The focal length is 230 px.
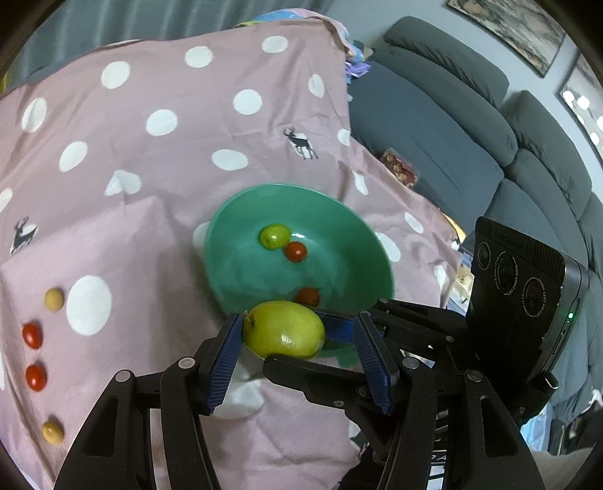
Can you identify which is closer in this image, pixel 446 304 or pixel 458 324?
pixel 458 324

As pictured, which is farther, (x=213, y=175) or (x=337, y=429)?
(x=213, y=175)

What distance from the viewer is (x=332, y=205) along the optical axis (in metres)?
0.299

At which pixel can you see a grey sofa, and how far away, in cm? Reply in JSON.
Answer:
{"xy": [433, 124], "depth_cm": 58.4}

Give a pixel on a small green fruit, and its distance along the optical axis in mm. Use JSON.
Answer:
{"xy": [274, 236], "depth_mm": 295}

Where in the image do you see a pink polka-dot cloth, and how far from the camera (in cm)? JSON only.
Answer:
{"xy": [158, 158], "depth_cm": 32.7}

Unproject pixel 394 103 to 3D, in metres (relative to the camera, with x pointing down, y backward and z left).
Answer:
(-0.505, -0.592, -0.313)

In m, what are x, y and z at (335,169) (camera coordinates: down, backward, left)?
(-0.218, -0.539, -0.088)

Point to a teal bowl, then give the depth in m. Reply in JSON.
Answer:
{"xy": [296, 190], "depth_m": 0.287}

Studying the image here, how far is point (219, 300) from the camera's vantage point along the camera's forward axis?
0.173m

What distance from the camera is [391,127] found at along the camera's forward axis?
589 millimetres

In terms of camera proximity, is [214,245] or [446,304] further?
[446,304]

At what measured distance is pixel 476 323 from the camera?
10.8cm

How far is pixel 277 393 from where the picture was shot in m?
0.191

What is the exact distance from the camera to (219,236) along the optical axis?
0.761ft

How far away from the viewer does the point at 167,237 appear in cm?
23.2

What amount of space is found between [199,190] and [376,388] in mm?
342

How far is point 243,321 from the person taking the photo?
115 mm

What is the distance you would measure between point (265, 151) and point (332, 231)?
252mm

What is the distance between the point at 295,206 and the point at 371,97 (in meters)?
0.590

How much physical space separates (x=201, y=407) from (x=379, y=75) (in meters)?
0.938
